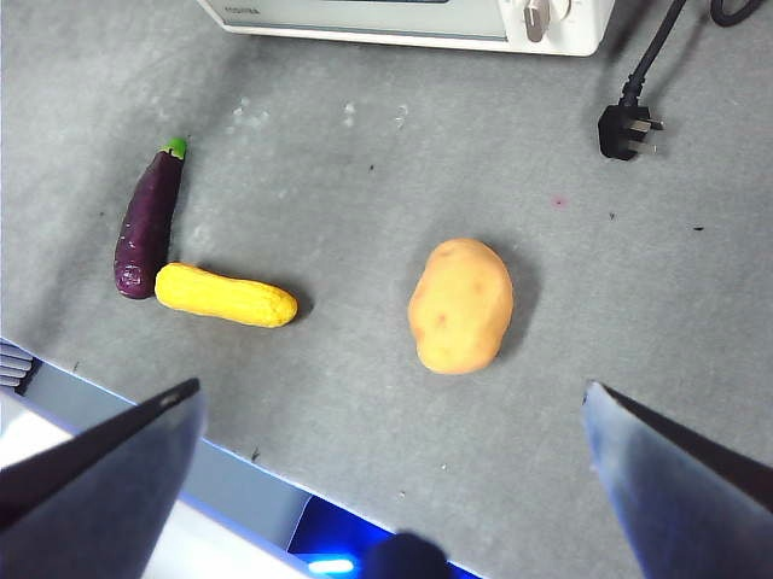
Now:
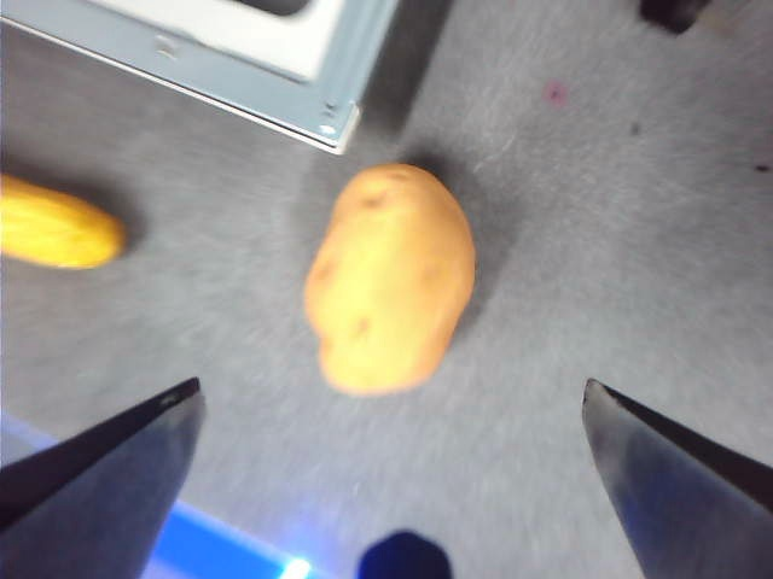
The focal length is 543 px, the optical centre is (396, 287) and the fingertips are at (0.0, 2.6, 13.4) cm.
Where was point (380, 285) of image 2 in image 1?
[450, 292]
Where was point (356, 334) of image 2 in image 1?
[438, 324]
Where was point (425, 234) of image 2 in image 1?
[476, 265]
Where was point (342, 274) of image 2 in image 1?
[429, 291]
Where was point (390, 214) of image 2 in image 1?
[456, 256]
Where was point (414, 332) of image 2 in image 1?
[472, 321]
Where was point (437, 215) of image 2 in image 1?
[485, 257]
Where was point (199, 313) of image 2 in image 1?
[339, 354]
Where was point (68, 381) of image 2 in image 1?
[252, 406]
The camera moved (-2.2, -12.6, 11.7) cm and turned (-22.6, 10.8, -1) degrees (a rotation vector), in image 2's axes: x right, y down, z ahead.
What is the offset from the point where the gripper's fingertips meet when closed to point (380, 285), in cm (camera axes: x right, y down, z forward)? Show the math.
Same point in image 1: (450, 292)
Lens distortion: small
Without the rotation = (450, 292) rotated by (22.6, -10.8, 1) degrees = (348, 66)
Shift in y = 66 - 285 = -219 px
Pixels from centre = 66 - 287 = -221 px
Depth = (focal length * move down - pixels from centre * move ahead) / shift = (543 * (-12.6) - (-221) * 11.7) / (-219) = (-6841.8 - (-2585.7)) / (-219) = -4256.1 / (-219) = 19.4 cm
Right of the camera = (x - centre x) * depth / focal length = (380 - 396) * 19.4 / 543 = -0.6 cm
Down from the camera = (y - centre y) * depth / focal length = (285 - 287) * 19.4 / 543 = -0.1 cm
Offset = (right, down, depth) - fingertips = (-0.6, -0.1, 19.4) - (0.0, 2.6, 13.4) = (-0.6, -2.7, 6.0) cm
Between the fingers? no
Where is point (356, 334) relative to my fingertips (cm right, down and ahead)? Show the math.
Same point in image 1: (438, 324)
Lens distortion: small
Without the rotation = (438, 324) rotated by (22.6, -10.8, 1) degrees = (335, 102)
Shift in y = 102 - 334 = -232 px
Pixels from centre = 102 - 287 = -185 px
Depth = (focal length * move down - pixels from centre * move ahead) / shift = (543 * (-12.6) - (-185) * 11.7) / (-232) = (-6841.8 - (-2164.5)) / (-232) = -4677.3 / (-232) = 20.2 cm
Right of the camera = (x - centre x) * depth / focal length = (356 - 396) * 20.2 / 543 = -1.5 cm
Down from the camera = (y - centre y) * depth / focal length = (334 - 287) * 20.2 / 543 = 1.7 cm
Offset = (right, down, depth) - fingertips = (-1.5, 1.7, 20.2) - (0.0, 2.6, 13.4) = (-1.5, -0.9, 6.8) cm
Between the fingers? no
